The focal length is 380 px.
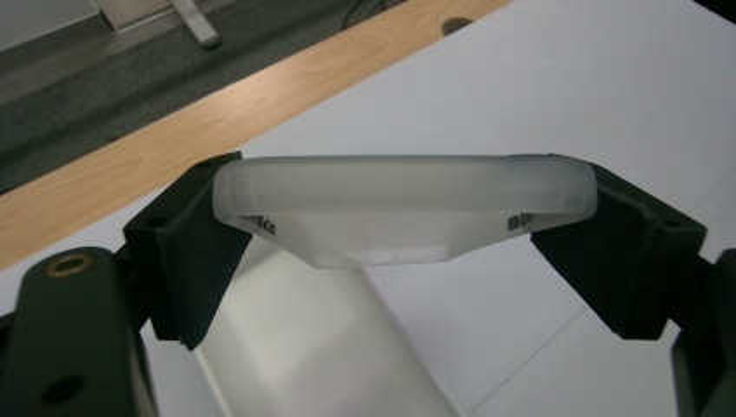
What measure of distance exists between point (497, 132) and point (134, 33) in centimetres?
154.1

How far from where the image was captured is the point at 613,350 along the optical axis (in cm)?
28.0

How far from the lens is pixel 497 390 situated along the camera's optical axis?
267 mm

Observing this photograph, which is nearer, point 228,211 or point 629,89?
point 228,211

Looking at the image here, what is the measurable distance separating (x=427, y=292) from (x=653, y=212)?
0.23 m

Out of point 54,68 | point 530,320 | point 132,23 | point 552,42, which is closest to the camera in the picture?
point 530,320

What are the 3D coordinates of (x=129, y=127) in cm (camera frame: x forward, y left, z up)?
(118.9, 75.9, 25.8)

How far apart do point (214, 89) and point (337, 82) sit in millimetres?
1006

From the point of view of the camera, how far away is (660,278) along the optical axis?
2.99 inches

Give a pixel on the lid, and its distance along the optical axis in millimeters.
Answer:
(403, 204), 77 millimeters

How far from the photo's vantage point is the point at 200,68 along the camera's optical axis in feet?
4.32

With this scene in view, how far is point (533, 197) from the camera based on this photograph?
0.08 m

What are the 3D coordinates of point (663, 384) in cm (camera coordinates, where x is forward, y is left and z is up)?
(26.9, -21.3, -12.7)

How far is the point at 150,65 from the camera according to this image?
132.0 cm

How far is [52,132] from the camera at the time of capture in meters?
1.18

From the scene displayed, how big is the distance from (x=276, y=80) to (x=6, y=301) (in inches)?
12.40

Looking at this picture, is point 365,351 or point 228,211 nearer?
point 228,211

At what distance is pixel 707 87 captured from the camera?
0.40 m
